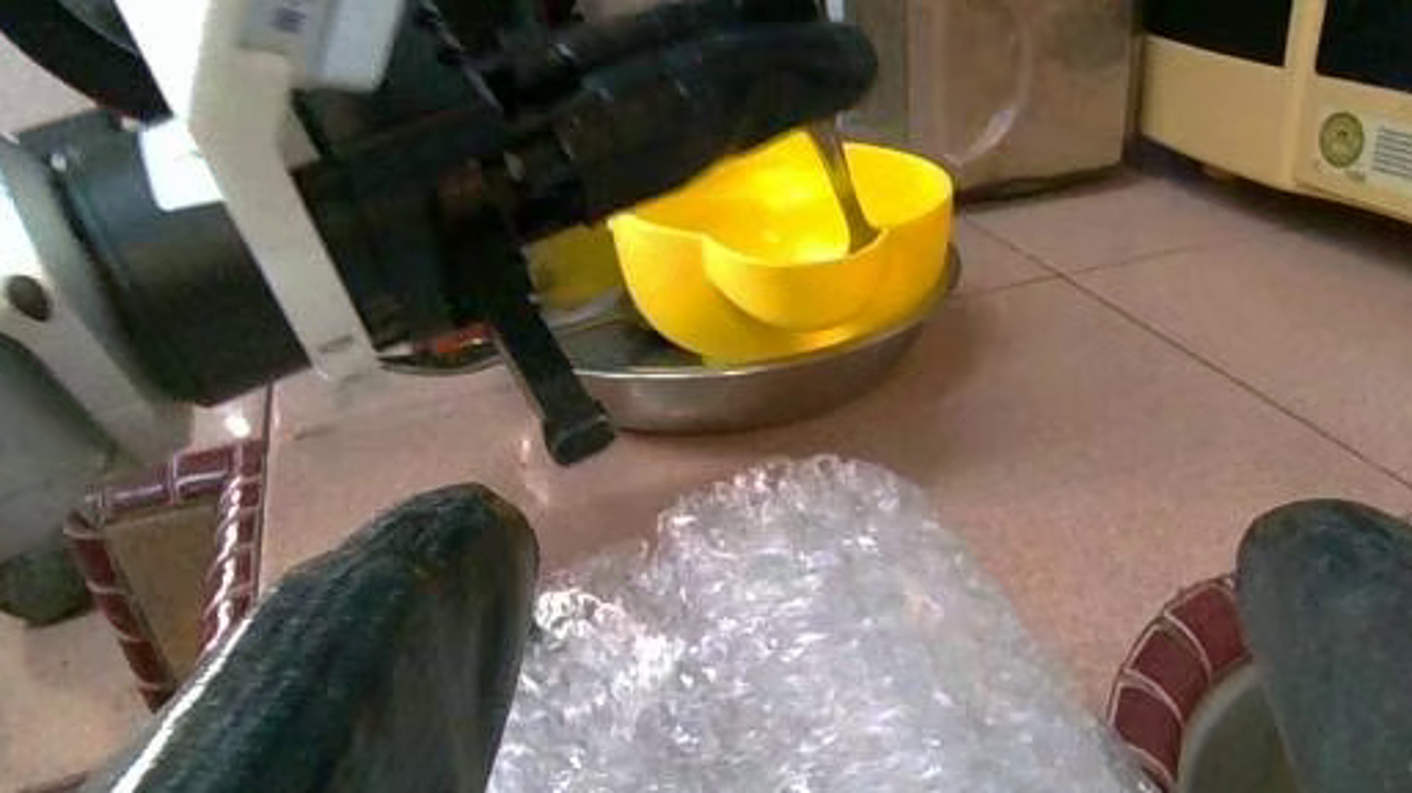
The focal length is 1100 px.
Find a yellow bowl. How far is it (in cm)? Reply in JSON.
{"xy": [739, 271], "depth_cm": 28.9}
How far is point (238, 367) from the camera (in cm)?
19.2
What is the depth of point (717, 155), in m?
0.229
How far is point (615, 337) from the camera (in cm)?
36.1
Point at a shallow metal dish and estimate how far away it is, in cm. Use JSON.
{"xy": [659, 389], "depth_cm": 30.4}
